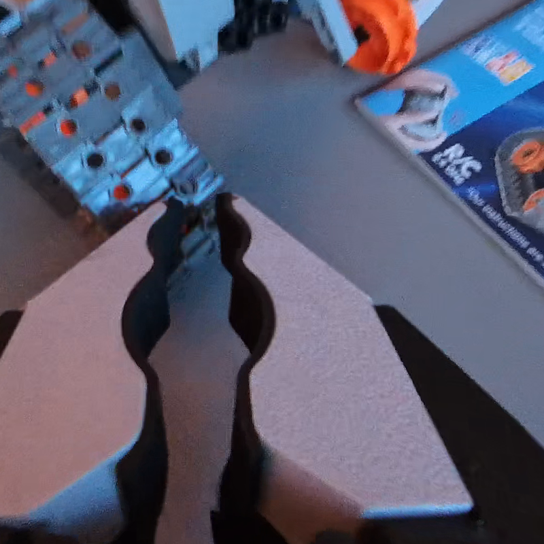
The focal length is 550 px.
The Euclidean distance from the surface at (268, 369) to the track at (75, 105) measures 97 mm.
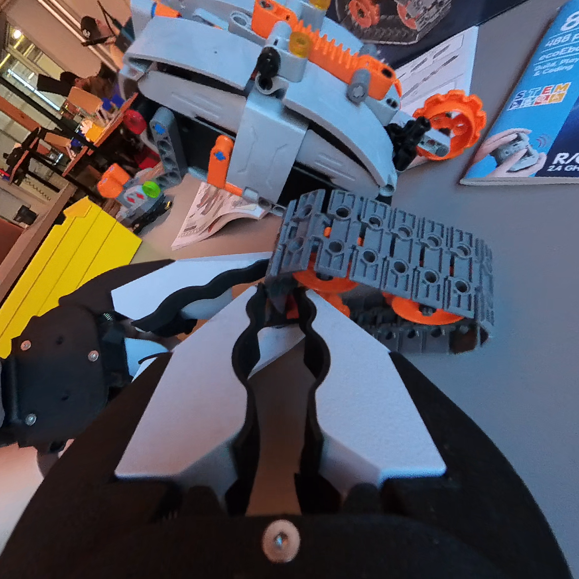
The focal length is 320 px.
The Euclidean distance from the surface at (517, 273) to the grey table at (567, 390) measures 55 mm.
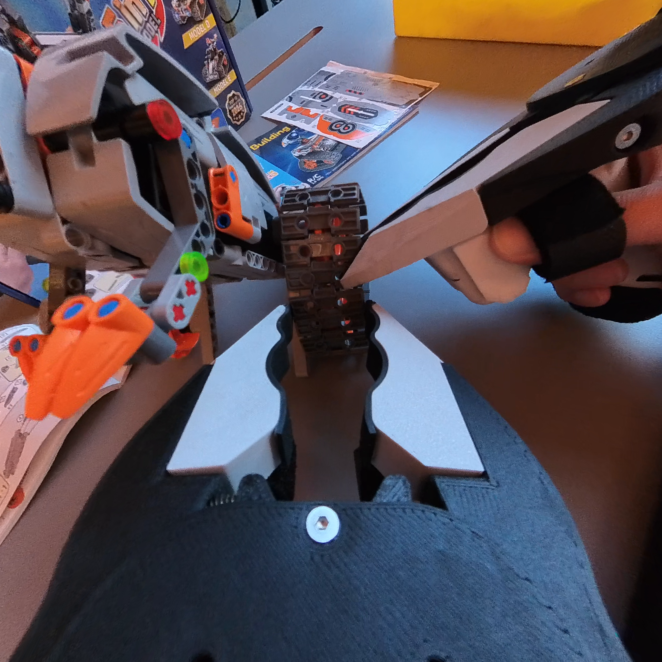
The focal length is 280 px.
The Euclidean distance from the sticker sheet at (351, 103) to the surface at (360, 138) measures 71 mm.
